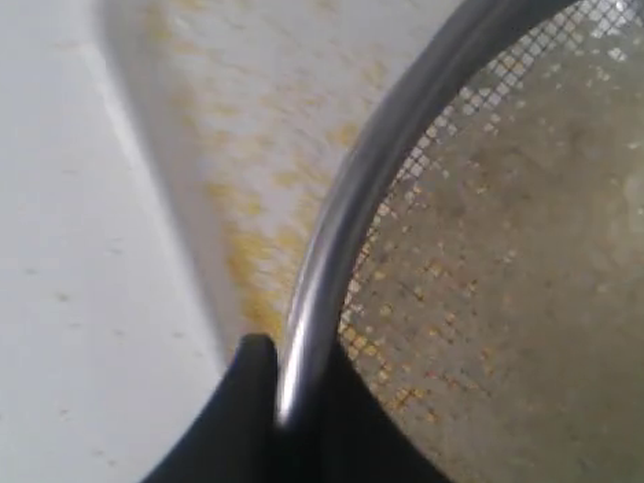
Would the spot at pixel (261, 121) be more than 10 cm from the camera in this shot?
yes

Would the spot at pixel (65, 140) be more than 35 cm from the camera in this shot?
no

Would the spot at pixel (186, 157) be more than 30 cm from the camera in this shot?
no

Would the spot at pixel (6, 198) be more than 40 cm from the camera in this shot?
no

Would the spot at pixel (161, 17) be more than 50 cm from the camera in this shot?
no

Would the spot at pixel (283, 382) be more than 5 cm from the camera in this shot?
yes

